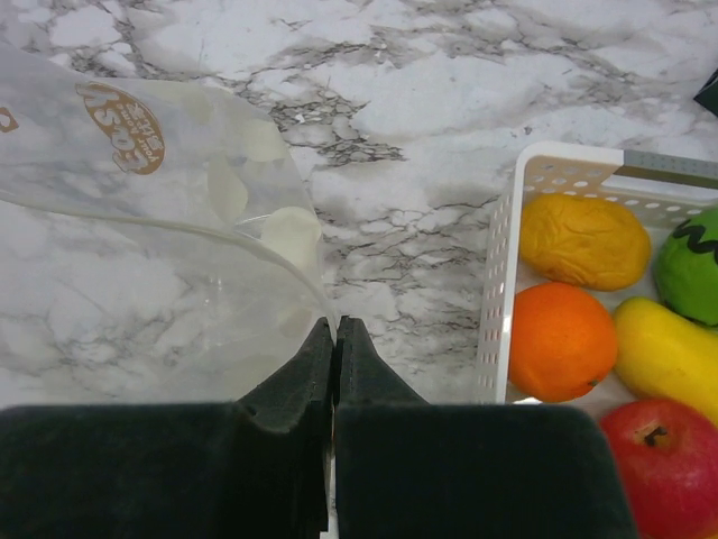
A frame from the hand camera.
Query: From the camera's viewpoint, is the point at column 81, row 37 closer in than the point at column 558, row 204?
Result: no
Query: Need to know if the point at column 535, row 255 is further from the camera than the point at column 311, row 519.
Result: yes
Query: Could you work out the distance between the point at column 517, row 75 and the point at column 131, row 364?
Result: 15.0in
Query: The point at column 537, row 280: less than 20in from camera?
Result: yes
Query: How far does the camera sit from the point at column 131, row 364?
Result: 12.6in
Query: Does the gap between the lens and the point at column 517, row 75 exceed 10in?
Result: yes
